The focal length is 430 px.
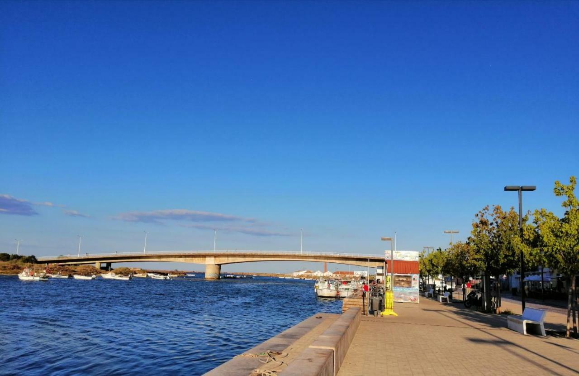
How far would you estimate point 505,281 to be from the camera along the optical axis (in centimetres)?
7469

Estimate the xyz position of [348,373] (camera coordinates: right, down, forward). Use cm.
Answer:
(123, 382, 880)

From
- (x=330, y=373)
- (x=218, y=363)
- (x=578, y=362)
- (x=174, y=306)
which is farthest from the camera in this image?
(x=174, y=306)

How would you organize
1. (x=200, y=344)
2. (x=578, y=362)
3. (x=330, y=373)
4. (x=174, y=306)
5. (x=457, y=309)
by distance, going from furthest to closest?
(x=174, y=306) → (x=457, y=309) → (x=200, y=344) → (x=578, y=362) → (x=330, y=373)

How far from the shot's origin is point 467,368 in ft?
31.8

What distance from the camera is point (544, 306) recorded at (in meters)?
35.4

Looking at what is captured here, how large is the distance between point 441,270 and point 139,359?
36.5 meters

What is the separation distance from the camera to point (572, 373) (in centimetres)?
954

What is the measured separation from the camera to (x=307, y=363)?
6637 millimetres

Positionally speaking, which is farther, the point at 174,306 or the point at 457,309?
the point at 174,306

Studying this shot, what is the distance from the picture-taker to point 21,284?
70438mm

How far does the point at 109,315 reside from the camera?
97.7ft

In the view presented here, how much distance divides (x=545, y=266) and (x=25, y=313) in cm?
3141

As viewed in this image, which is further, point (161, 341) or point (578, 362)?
point (161, 341)

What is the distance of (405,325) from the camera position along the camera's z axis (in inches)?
701

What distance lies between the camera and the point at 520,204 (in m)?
20.7

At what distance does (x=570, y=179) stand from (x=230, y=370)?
46.0ft

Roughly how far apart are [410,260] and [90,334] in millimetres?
23505

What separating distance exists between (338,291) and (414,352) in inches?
2102

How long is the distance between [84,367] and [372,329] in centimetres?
1023

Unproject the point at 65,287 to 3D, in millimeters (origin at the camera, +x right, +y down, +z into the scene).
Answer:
(-33587, 14977, 63844)

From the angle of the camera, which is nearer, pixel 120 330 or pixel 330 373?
pixel 330 373

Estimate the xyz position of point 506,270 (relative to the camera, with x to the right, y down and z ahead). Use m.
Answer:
(11.84, 4.51, 23.20)
